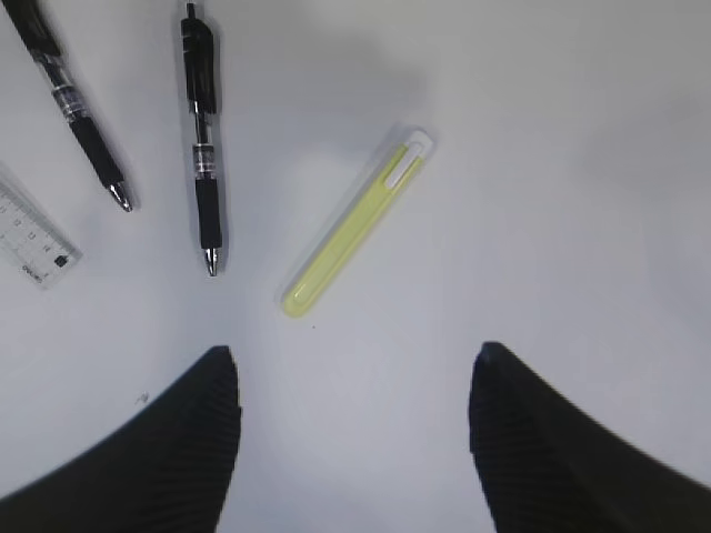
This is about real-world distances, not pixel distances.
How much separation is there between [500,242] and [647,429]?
149 millimetres

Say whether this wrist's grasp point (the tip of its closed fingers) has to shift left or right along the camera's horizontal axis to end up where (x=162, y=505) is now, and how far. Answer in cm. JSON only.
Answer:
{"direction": "left", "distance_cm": 2.5}

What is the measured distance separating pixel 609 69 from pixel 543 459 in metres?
0.295

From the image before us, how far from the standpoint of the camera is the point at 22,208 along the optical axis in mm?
300

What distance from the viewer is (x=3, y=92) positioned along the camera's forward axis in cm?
29.8

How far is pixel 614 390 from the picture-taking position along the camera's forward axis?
335mm

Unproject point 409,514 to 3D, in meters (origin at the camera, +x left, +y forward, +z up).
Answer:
(-0.031, 0.334, -0.164)

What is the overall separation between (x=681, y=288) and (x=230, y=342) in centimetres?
27.1

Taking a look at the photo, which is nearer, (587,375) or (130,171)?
(130,171)

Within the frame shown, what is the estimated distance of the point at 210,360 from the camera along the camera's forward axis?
0.355ft

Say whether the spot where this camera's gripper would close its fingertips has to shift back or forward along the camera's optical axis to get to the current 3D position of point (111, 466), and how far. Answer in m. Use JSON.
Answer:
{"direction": "back", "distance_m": 0.048}

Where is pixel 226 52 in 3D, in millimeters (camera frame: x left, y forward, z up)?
(73, 304, 107)

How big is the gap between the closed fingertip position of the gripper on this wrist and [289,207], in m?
0.201

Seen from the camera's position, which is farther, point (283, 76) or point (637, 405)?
point (637, 405)

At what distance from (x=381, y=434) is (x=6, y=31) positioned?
308 mm

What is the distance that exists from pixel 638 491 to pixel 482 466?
0.155 feet

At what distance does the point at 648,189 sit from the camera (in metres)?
0.324

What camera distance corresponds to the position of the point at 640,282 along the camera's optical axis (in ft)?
1.081

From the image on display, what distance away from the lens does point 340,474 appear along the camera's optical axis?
1.080 feet

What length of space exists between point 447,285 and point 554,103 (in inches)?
4.81

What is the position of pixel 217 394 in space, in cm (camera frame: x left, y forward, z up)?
(2.5, 9.9, -2.7)

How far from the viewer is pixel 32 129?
0.987ft

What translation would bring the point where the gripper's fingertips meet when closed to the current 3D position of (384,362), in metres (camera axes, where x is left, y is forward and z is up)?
(-0.017, 0.203, -0.044)

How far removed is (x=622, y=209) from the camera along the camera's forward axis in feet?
1.065
